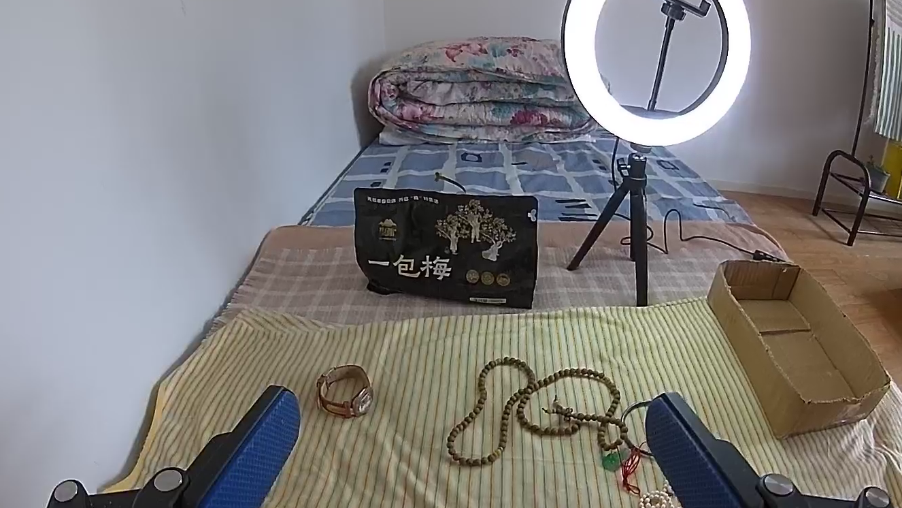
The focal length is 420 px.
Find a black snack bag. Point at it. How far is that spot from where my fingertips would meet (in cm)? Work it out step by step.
Where the fingertips would meet: at (467, 381), depth ≈ 13.1 cm
Black snack bag: at (460, 247), depth ≈ 51.7 cm
Ahead = object depth − fingertip depth = 51.7 − 13.1 = 38.6 cm
Right of the fingertips ≈ -0.9 cm
Down from the fingertips ≈ -6.6 cm
Distance = √(ahead² + right² + down²) = √(38.6² + (-0.9)² + (-6.6)²) = 39.2 cm
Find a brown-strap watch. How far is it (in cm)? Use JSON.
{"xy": [362, 401], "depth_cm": 38.6}
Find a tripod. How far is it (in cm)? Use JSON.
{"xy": [635, 173], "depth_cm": 49.3}
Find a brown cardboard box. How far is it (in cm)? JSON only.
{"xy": [815, 373], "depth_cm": 37.7}
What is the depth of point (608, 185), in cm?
95.8
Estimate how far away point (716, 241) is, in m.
0.67
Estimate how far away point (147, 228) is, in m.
0.38
